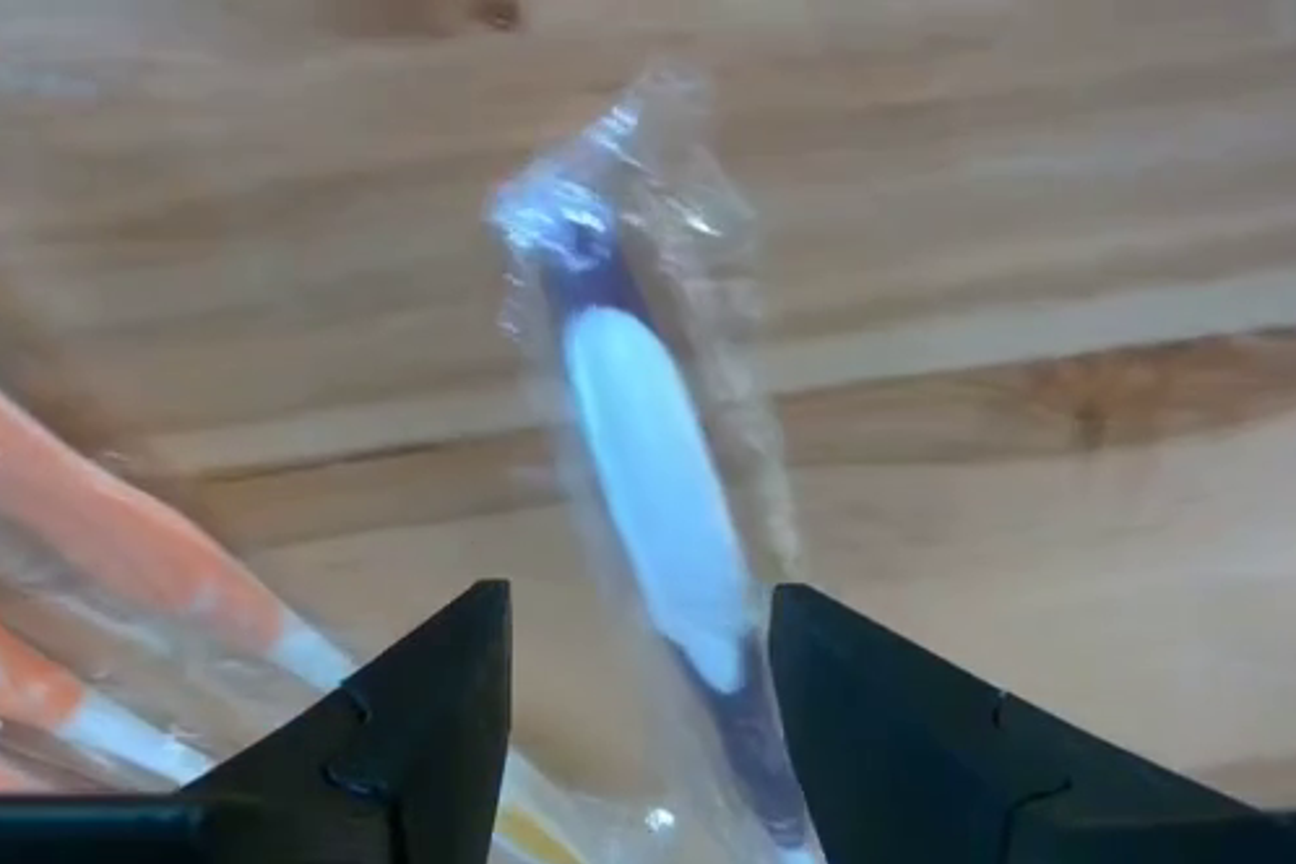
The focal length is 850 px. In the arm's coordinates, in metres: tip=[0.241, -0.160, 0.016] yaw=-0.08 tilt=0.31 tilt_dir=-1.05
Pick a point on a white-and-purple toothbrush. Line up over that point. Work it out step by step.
White-and-purple toothbrush: pixel (657, 495)
Spot straight below the gripper: (619, 574)
Offset right in the image ≈ 0.004 m
Offset up in the image ≈ 0.012 m
Image right, in the arm's axes = (cos(yaw), sin(yaw)) = (cos(-0.08), sin(-0.08)) = (0.997, -0.080)
Image up, in the arm's axes = (-sin(yaw), cos(yaw)) = (0.080, 0.997)
Move = offset right × image right + offset up × image up = 0.004 × (0.997, -0.080) + 0.012 × (0.080, 0.997) = (0.005, 0.012) m
Target = tip + move = (0.241, -0.160) + (0.005, 0.012) = (0.246, -0.148) m
Distance to move = √(0.005² + 0.012²) = 0.013 m
Lined up before moving (within 0.02 m)? 0.013 < 0.02, so yes
